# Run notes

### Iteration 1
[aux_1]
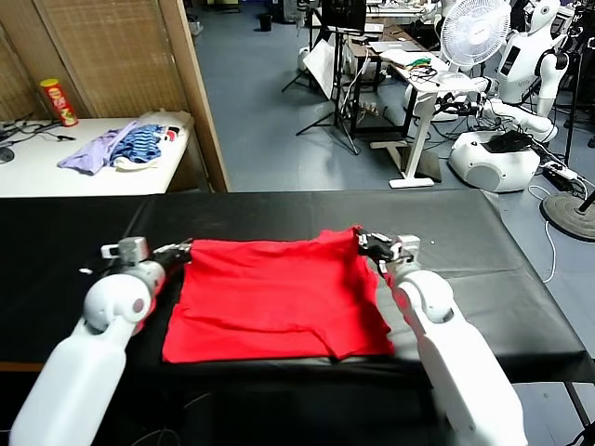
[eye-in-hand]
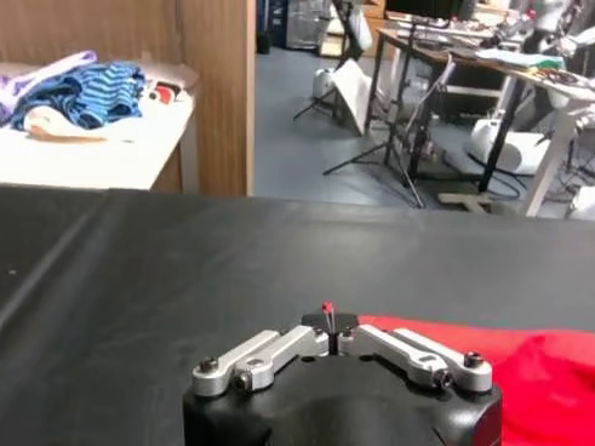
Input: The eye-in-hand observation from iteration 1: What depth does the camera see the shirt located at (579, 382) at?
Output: 257 millimetres

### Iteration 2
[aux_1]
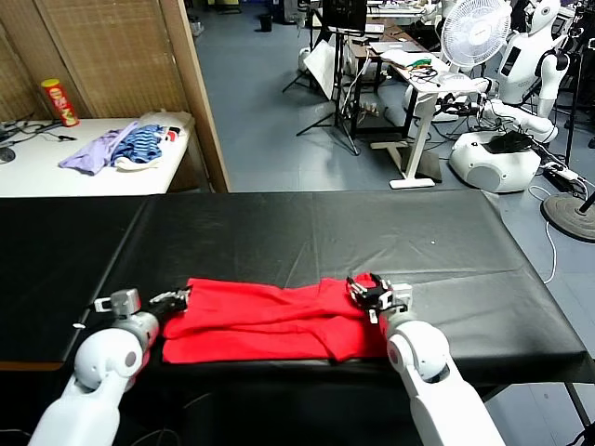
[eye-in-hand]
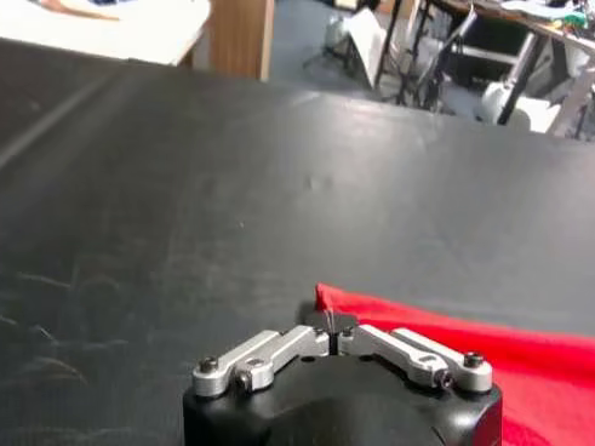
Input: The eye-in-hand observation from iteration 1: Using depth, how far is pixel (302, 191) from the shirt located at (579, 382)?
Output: 2044 millimetres
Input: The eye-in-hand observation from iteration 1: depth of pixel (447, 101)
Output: 3669 millimetres
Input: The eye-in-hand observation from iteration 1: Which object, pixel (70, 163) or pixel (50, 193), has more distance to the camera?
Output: pixel (70, 163)
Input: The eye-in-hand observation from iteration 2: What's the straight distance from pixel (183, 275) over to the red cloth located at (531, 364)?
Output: 222 millimetres
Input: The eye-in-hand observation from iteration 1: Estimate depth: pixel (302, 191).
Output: 2275 millimetres
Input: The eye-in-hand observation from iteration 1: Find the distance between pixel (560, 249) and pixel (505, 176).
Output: 2465 millimetres
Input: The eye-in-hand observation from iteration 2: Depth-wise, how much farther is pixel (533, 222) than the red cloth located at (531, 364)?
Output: 125 millimetres
